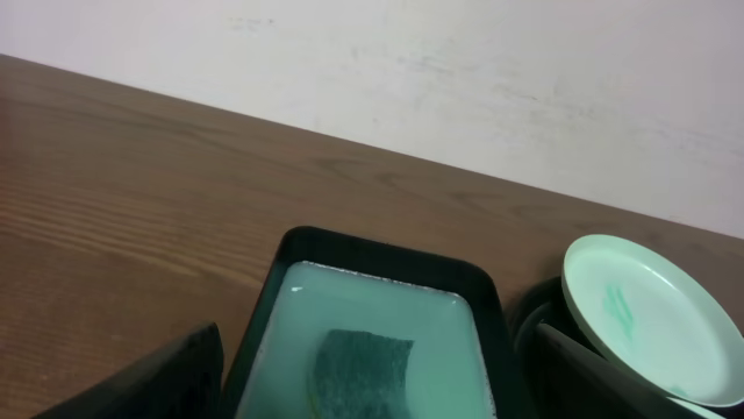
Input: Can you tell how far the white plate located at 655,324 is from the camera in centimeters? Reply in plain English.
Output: The white plate located at 655,324 sits 37.6 centimetres from the camera.
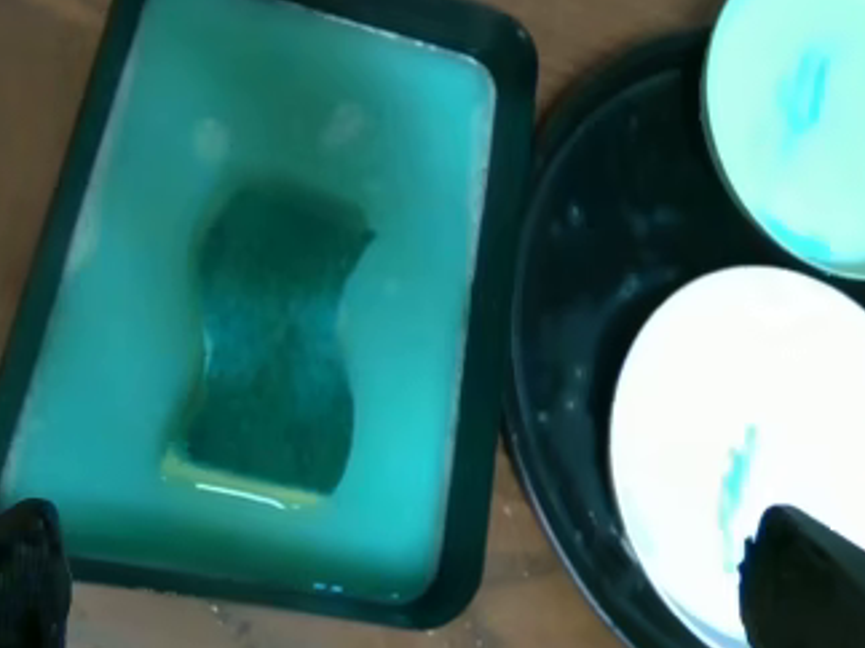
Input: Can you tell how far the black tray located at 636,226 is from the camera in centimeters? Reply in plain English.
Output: The black tray located at 636,226 sits 43.4 centimetres from the camera.
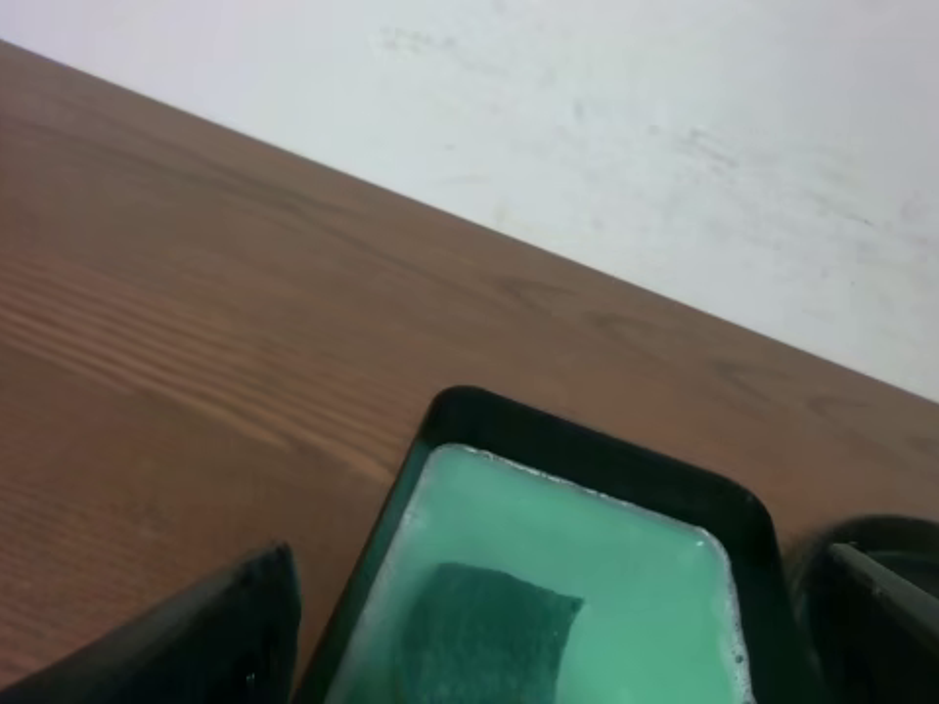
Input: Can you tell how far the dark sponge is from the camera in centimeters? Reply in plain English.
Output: The dark sponge sits 23.4 centimetres from the camera.
